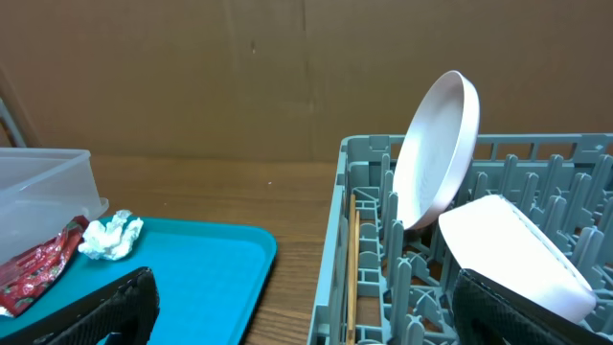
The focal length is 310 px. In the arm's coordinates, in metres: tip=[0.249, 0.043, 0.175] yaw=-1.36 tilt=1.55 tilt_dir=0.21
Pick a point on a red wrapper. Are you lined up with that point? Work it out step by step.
Red wrapper: at (31, 271)
Where the gripper would land if it went straight down: below the image
Gap right in the image ≈ -0.325 m
Gap up in the image ≈ 0.194 m
Image right, in the arm's axes = (cos(yaw), sin(yaw)) = (cos(-1.36), sin(-1.36)) = (0.209, -0.978)
Image up, in the arm's axes = (-sin(yaw), cos(yaw)) = (0.978, 0.209)
Move = gap right · image right + gap up · image up = -0.325 · (0.209, -0.978) + 0.194 · (0.978, 0.209) = (0.122, 0.358) m
Goal = tip + move = (0.249, 0.043) + (0.122, 0.358) = (0.371, 0.401) m
Distance to move = √(0.122² + 0.358²) = 0.378 m
Lined up (within 0.02 m)? 0.378 ≥ 0.02, so no
